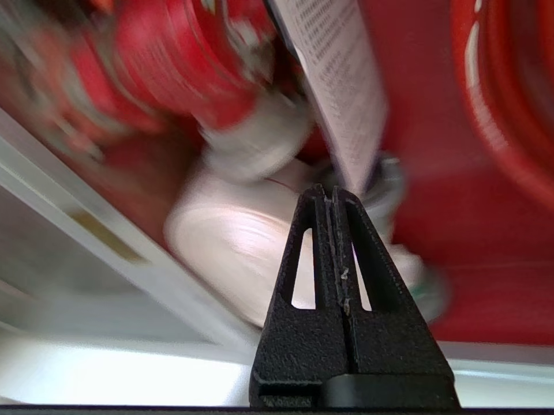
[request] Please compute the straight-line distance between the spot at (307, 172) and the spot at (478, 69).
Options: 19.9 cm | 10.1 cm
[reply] 19.9 cm
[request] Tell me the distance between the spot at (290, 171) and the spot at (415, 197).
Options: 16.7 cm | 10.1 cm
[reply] 16.7 cm
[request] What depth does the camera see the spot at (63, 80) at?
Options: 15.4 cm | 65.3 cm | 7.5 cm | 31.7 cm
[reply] 31.7 cm
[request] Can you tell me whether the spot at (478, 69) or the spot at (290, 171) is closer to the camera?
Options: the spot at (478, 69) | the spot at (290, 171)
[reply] the spot at (478, 69)
